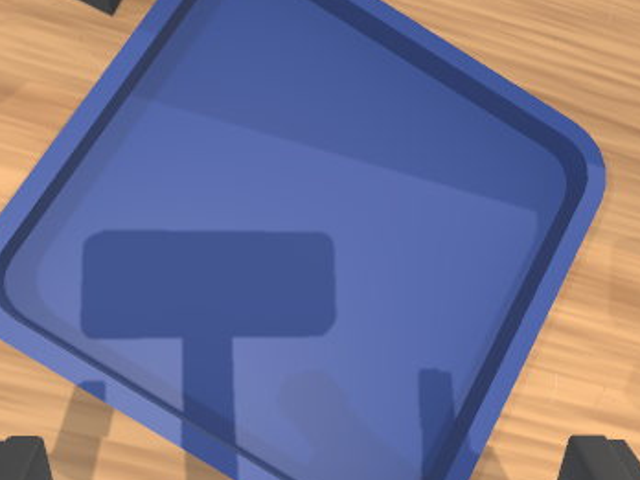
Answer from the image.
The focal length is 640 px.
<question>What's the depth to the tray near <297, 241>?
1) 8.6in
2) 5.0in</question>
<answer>1</answer>
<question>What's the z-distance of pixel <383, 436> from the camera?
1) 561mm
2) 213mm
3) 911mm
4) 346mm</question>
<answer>2</answer>
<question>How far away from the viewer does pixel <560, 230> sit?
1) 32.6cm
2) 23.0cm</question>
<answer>2</answer>
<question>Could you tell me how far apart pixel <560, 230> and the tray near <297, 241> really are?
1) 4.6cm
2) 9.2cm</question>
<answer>2</answer>
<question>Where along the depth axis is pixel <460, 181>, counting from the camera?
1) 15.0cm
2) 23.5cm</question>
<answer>2</answer>
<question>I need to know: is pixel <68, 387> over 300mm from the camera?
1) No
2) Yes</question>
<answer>1</answer>
